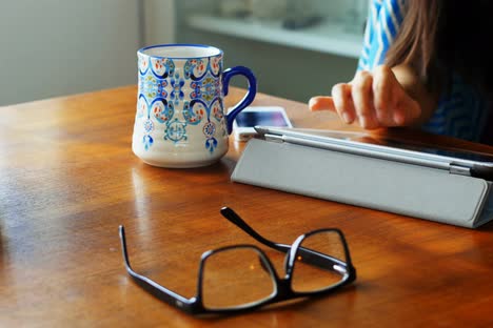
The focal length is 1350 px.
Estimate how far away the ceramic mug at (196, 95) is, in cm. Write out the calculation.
Edges: (137, 92), (256, 92)
Real span ≈ 12.5 cm
Apparent span = 256 - 137 = 119 px
Distance from the camera = focal length · real span / apparent span = 1350 · 12.5 / 119 = 141.8 cm
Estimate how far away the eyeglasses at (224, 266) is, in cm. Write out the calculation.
Edges: (130, 277), (346, 239)
Real span ≈ 18.8 cm
Apparent span = √((346 - 130)² + (277 - 239)²) = 219 px
Distance from the camera = focal length · real span / apparent span = 1350 · 18.8 / 219 = 115.9 cm
